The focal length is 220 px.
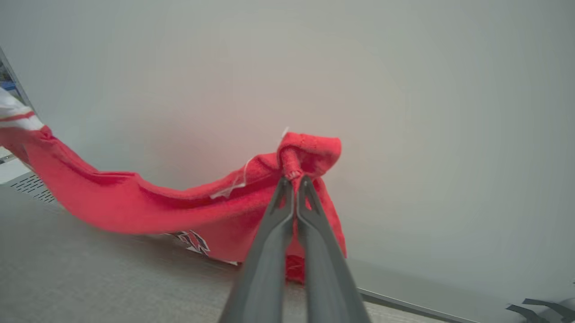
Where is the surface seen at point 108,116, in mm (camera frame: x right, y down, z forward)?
(-322, -78, 388)

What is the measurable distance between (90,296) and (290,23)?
0.32 meters

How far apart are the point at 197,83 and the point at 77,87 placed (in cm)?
24.9

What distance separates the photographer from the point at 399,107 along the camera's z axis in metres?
0.25

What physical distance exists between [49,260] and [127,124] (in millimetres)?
247

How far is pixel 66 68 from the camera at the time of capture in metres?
0.35

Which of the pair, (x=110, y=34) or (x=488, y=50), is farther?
(x=110, y=34)

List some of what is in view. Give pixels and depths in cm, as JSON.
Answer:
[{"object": "grey tabletop", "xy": [90, 278], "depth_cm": 20.1}]

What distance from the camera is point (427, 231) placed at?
345mm

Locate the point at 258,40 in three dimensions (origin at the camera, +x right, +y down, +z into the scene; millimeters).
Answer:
(-31, -137, 249)

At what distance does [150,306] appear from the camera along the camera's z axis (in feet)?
0.62

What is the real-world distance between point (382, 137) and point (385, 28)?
0.397ft

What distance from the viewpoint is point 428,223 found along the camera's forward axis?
33.4cm

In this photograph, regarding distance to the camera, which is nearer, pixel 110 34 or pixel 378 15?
pixel 378 15

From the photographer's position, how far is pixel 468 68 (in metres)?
0.21

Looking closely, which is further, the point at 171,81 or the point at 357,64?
the point at 171,81

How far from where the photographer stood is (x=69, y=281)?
194mm

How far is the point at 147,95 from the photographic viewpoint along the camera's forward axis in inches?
13.30
